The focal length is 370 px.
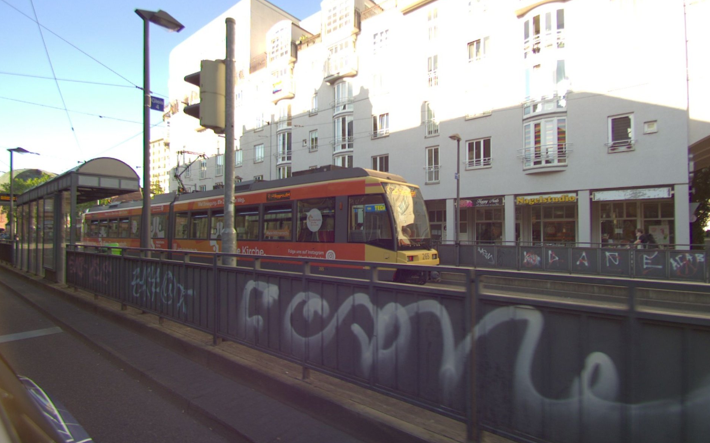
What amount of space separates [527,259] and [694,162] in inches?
385

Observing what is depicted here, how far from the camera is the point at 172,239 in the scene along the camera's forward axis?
1715cm

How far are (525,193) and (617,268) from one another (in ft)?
30.8

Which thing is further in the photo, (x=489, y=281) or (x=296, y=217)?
(x=296, y=217)

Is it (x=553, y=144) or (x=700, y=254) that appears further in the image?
(x=553, y=144)

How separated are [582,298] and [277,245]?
838 cm

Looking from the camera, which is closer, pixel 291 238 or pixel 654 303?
pixel 654 303

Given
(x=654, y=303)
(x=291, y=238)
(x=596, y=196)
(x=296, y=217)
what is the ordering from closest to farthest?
1. (x=654, y=303)
2. (x=291, y=238)
3. (x=296, y=217)
4. (x=596, y=196)

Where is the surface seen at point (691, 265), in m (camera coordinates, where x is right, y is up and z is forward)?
(7.98, -1.02, 8.99)

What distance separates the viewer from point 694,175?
15200 millimetres

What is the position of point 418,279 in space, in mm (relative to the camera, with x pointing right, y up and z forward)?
(1624, -1448, 9598)

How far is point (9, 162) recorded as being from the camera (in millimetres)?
14473

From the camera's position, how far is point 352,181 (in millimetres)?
10097

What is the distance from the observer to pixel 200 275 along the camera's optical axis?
46.8ft

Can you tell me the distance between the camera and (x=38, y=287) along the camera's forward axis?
9105mm

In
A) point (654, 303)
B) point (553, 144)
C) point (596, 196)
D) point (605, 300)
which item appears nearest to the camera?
point (654, 303)

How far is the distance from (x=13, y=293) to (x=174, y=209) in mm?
8141

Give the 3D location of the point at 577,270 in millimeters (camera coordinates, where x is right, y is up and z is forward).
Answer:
(6240, -1335, 10605)

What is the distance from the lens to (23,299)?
27.6 ft

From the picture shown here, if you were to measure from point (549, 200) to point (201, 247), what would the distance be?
16047 mm

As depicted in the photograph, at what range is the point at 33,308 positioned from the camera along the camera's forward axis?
727cm

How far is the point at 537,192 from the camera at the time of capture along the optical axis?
18513 mm

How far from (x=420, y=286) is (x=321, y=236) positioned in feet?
10.4
